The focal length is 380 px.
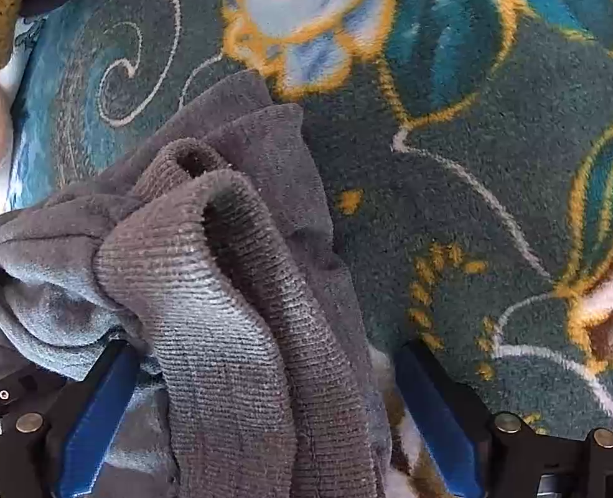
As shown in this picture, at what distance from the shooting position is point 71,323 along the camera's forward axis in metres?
0.096

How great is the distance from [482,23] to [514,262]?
0.063m

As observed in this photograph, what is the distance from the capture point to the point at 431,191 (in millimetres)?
96

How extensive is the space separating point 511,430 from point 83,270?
10.8 centimetres

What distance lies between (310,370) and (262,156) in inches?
2.18

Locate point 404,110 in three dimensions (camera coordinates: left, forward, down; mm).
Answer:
(-27, 96, -37)

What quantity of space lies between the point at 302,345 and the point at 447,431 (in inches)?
1.58

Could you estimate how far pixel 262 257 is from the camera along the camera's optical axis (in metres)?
0.083

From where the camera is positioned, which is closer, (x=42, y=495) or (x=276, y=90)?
(x=42, y=495)

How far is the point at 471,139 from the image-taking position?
0.089m

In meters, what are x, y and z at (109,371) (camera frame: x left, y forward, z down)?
(0.049, 0.085, 0.032)

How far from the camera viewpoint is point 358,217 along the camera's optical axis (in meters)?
0.106

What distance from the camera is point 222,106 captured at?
10.9 centimetres

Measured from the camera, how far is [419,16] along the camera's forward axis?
3.50 inches

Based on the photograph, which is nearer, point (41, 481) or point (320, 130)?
point (41, 481)

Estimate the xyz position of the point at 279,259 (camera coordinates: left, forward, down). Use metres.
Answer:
(0.006, 0.083, 0.002)

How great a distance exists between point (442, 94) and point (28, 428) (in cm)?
12.8

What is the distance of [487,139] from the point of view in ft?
0.286

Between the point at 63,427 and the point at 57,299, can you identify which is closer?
the point at 63,427

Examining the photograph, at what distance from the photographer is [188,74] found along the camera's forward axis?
0.417ft

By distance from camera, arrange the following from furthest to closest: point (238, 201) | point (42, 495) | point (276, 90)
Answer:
point (276, 90) > point (238, 201) > point (42, 495)

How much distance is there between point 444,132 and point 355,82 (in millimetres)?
29

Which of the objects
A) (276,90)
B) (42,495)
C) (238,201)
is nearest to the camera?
(42,495)
